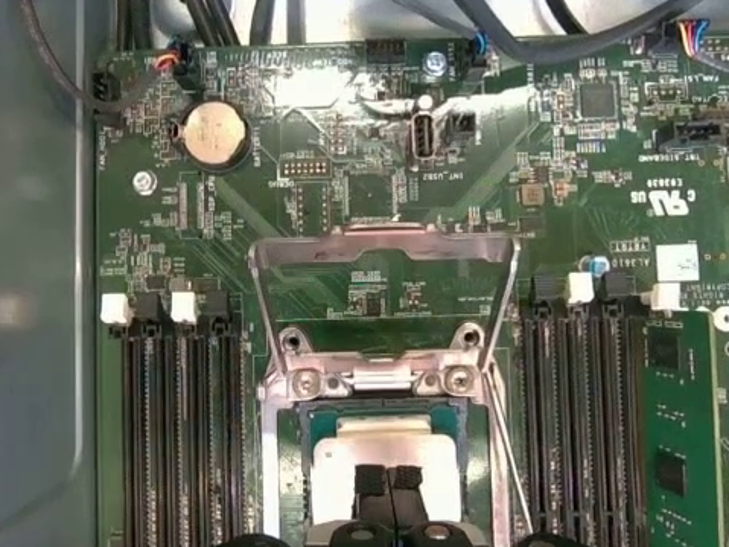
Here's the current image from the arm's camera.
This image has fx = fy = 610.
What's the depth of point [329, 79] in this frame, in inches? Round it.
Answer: 8 inches
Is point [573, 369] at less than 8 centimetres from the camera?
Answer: No
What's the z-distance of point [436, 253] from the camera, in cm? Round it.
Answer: 19 centimetres
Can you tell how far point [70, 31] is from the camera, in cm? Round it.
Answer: 18 centimetres
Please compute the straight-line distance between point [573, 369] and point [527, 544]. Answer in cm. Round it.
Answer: 9 centimetres
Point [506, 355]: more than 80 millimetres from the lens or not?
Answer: Yes
